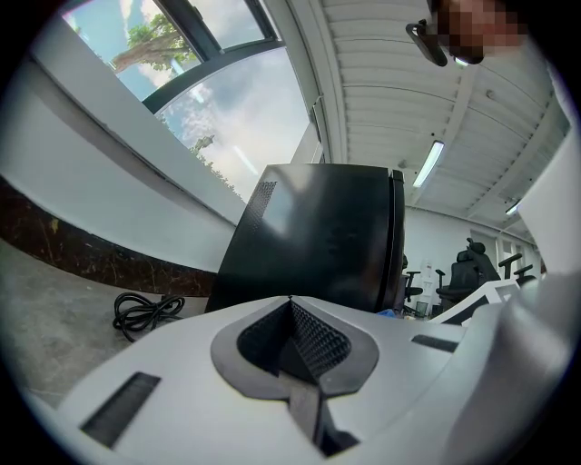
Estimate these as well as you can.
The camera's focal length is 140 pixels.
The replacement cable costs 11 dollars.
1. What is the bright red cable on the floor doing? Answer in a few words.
The cable is black, and lies coiled
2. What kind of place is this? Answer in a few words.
Indoors, an office-like room
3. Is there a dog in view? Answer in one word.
No
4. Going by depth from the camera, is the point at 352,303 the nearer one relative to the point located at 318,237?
Yes
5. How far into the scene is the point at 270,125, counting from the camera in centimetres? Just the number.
106.5
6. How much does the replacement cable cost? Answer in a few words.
11 dollars
